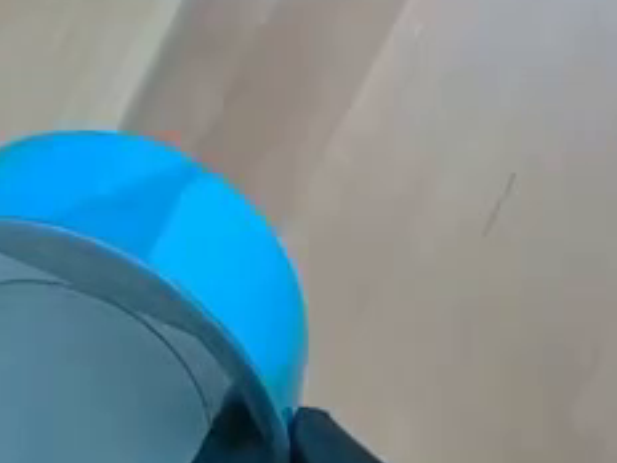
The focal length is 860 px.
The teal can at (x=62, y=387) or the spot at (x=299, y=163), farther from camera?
My answer is the spot at (x=299, y=163).
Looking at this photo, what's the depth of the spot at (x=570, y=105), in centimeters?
37.3 centimeters.
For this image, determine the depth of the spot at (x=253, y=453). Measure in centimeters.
It's about 9.0 centimeters away.
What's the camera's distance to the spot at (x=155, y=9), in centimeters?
23.4 centimeters, roughly.
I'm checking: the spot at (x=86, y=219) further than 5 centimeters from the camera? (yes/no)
Yes.
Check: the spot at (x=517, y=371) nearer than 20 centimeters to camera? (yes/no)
No.
